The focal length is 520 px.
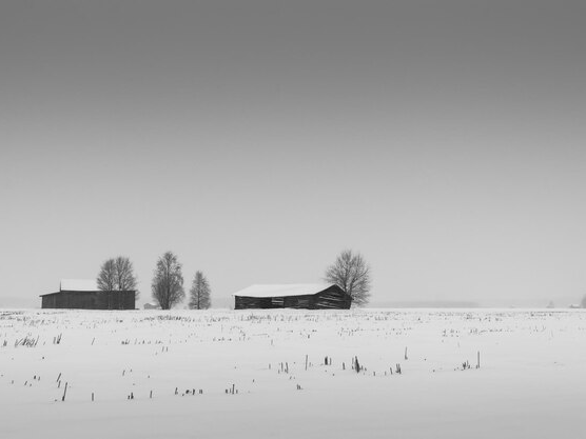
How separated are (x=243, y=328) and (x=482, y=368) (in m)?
16.2

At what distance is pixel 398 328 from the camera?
1052 inches

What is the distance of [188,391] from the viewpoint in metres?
8.52

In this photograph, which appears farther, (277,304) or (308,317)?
(277,304)

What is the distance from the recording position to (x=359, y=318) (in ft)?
136

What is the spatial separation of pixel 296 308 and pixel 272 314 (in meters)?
18.2

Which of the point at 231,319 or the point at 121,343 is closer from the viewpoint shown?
the point at 121,343

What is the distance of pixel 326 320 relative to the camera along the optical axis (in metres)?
36.8

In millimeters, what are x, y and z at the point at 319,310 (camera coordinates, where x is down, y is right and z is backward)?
(12010, 3545, -69046)

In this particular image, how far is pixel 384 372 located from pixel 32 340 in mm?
12681

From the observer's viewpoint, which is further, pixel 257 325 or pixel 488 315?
pixel 488 315

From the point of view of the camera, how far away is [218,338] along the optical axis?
65.7 feet

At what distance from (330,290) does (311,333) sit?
53.3 metres

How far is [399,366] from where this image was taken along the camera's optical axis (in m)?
12.1

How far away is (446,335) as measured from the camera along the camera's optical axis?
72.5 feet

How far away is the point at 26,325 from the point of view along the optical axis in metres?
29.4

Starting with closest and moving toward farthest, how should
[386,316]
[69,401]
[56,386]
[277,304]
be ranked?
1. [69,401]
2. [56,386]
3. [386,316]
4. [277,304]

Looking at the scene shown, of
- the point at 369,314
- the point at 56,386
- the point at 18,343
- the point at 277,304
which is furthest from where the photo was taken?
the point at 277,304

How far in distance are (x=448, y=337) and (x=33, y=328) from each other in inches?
791

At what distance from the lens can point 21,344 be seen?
17448 millimetres

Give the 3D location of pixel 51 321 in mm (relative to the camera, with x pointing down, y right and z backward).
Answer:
(6861, -16160, -34739)

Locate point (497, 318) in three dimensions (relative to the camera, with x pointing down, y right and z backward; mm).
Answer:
(7666, 15790, -40532)

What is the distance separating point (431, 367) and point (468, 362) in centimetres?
136
